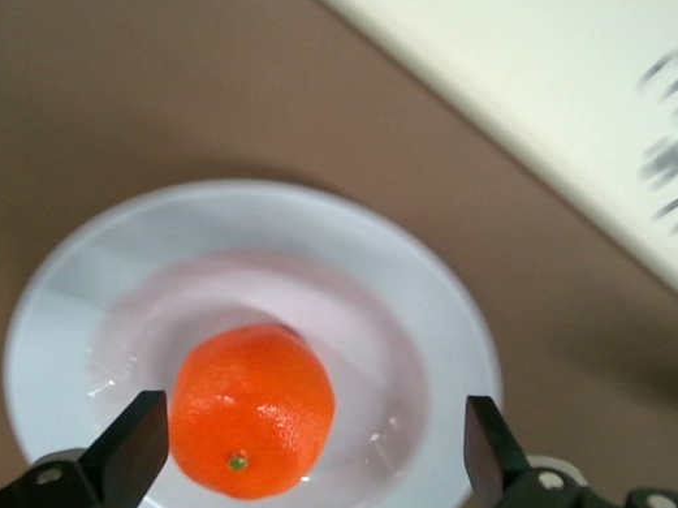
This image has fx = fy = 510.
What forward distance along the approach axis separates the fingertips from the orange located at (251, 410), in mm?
27 mm

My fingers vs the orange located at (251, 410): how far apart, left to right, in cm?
2.7 cm left

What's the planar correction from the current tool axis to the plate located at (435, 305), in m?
0.047 m right and 0.027 m up

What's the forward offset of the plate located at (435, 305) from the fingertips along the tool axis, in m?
0.051 m

